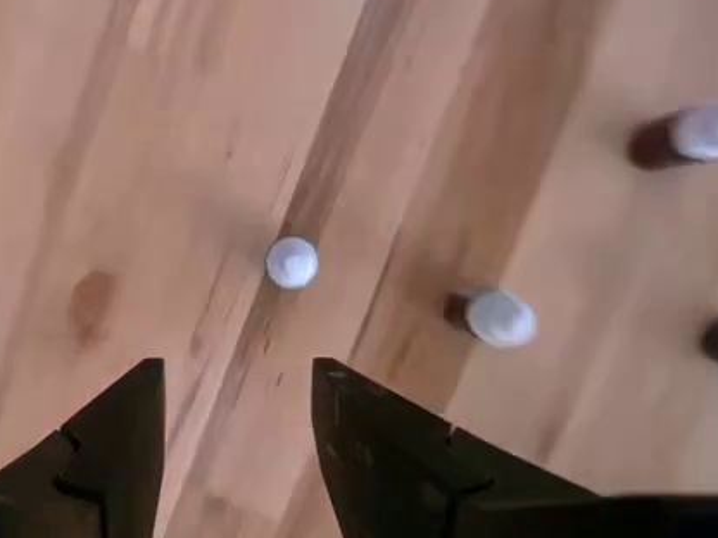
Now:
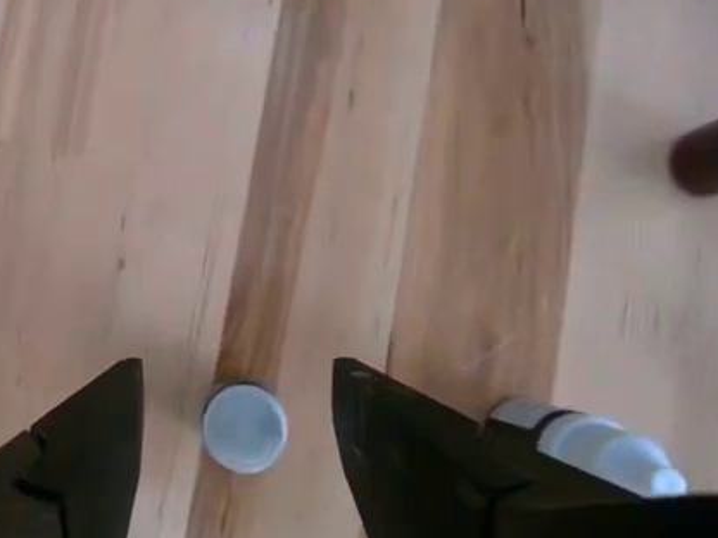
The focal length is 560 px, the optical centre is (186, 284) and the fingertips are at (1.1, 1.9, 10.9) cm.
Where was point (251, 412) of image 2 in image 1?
[297, 255]
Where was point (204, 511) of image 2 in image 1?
[256, 319]
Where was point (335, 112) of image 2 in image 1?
[395, 70]
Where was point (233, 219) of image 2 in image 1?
[308, 135]
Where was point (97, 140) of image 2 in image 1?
[227, 62]
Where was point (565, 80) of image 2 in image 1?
[572, 63]
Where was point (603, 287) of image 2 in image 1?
[553, 219]
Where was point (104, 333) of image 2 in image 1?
[208, 202]
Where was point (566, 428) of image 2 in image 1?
[483, 295]
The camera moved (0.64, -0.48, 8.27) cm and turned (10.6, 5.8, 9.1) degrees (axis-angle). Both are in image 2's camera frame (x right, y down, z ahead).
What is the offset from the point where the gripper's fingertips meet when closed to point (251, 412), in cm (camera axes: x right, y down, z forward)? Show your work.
Same point in image 1: (297, 255)
Lens distortion: small
Corrected for the turn = (297, 255) rotated by (-10.6, -5.8, -9.1) degrees = (242, 346)
Shift in y = 346 − 412 = -66 px
Pixels from centre = 346 − 284 = 62 px
Depth = (focal length × move down − pixels from centre × move ahead) / shift = (560 × (-0.48) − 62 × 8.27) / (-66) = (-268.8 − 512.74) / (-66) = -781.54 / (-66) = 11.8 cm
Right of the camera = (x − centre x) × depth / focal length = (251 − 186) × 11.8 / 560 = 1.4 cm
Down from the camera = (y − centre y) × depth / focal length = (412 − 284) × 11.8 / 560 = 2.7 cm
From the fingertips = (right, down, depth) − fingertips = (1.4, 2.7, 11.8) − (1.1, 1.9, 10.9) = (0.3, 0.8, 0.9) cm
Would closing now pinch that exact spot? maybe
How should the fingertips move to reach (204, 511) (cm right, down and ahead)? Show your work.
Same point in image 1: (256, 319)
Lens distortion: small
Corrected for the turn = (256, 319) rotated by (-10.6, -5.8, -9.1) degrees = (213, 417)
Shift in y = 417 − 511 = -94 px
Pixels from centre = 417 − 284 = 133 px
Depth = (focal length × move down − pixels from centre × move ahead) / shift = (560 × (-0.48) − 133 × 8.27) / (-94) = (-268.8 − 1099.91) / (-94) = -1368.71 / (-94) = 14.6 cm
Right of the camera = (x − centre x) × depth / focal length = (204 − 186) × 14.6 / 560 = 0.5 cm
Down from the camera = (y − centre y) × depth / focal length = (511 − 284) × 14.6 / 560 = 5.9 cm
From the fingertips = (right, down, depth) − fingertips = (0.5, 5.9, 14.6) − (1.1, 1.9, 10.9) = (-0.6, 4.0, 3.7) cm
Would closing now pinch that exact spot? no
